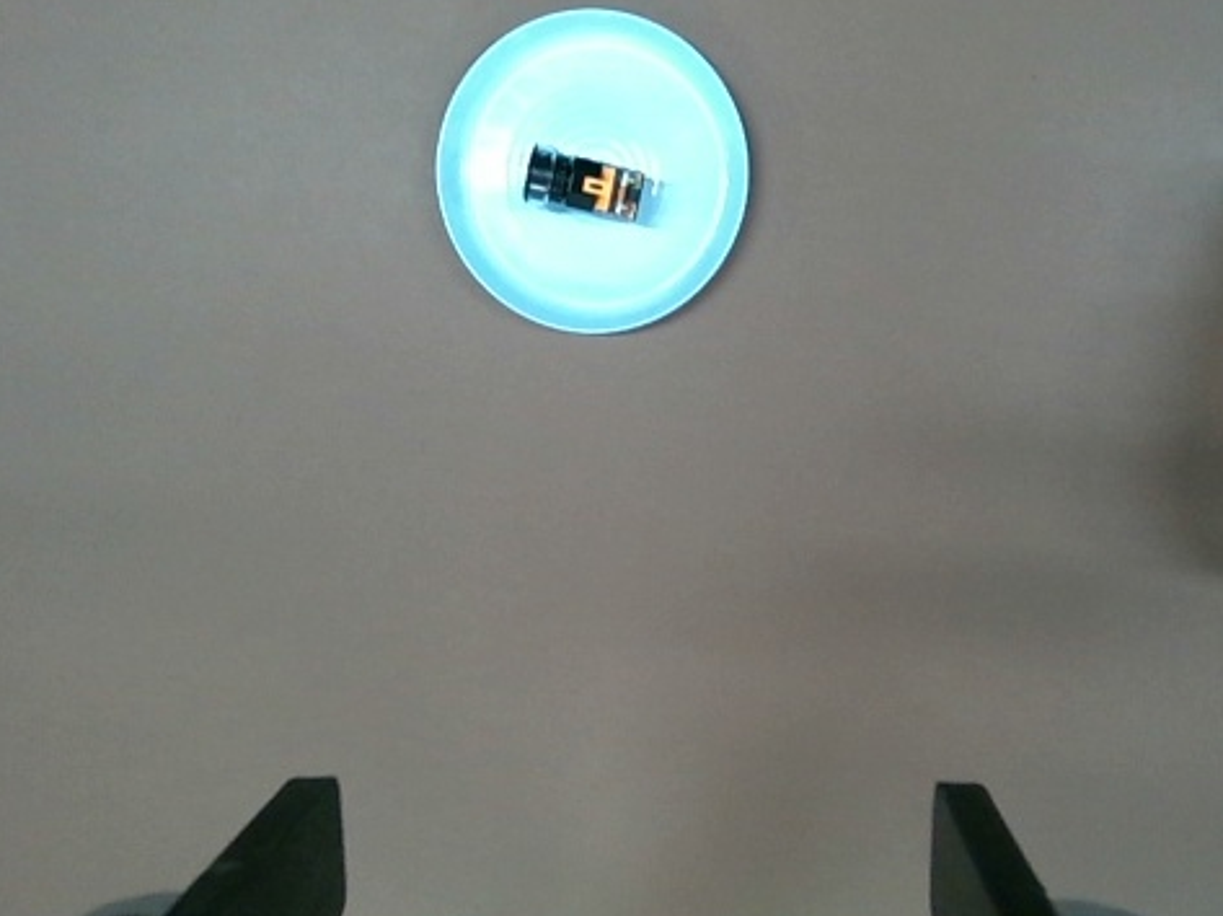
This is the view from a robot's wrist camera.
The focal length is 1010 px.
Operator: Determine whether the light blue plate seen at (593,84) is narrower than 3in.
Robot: no
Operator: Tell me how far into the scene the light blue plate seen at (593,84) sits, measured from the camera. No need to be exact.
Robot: I'd say 59cm.
